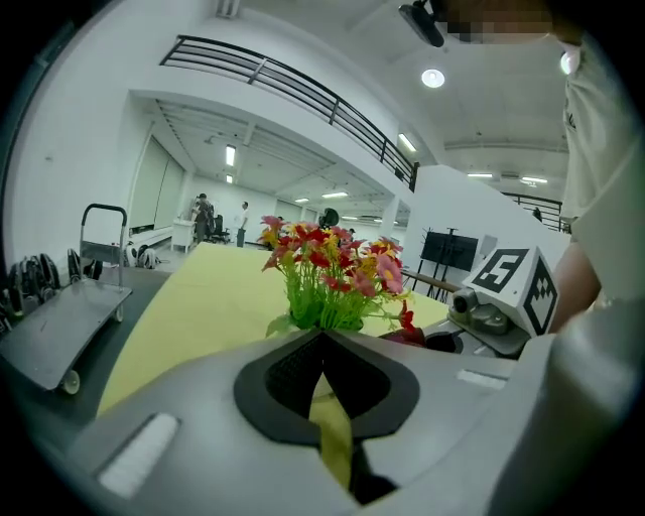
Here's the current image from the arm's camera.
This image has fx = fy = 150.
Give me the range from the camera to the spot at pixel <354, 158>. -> around 2.550 m
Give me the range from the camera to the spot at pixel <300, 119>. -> around 1.861 m
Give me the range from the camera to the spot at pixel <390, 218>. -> around 3.692 m
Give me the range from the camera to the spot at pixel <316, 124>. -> around 2.002 m
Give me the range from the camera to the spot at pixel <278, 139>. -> around 2.537 m
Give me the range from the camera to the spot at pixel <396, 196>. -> around 3.527 m
